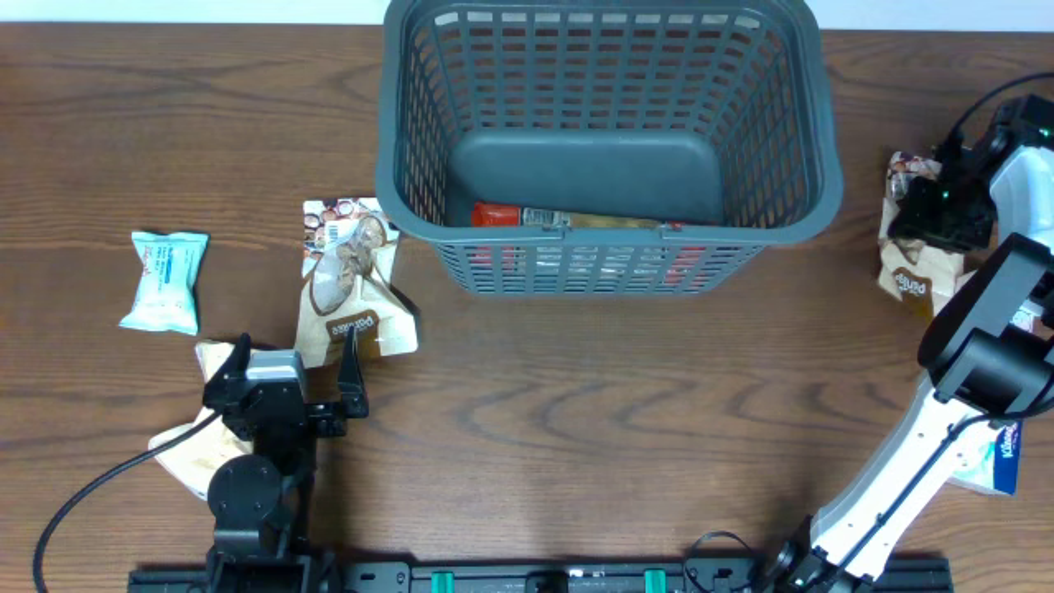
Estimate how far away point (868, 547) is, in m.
0.666
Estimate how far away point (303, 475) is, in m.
0.674
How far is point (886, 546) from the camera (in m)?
0.662
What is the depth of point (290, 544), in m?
0.659
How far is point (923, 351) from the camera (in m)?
0.628
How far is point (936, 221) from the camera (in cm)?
87.0
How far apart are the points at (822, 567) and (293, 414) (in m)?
0.500
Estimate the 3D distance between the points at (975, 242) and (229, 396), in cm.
83.0
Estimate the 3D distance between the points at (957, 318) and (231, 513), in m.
0.585
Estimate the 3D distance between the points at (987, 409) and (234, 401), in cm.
64.2
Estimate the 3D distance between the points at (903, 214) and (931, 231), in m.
0.036
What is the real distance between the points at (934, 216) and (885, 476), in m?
0.373
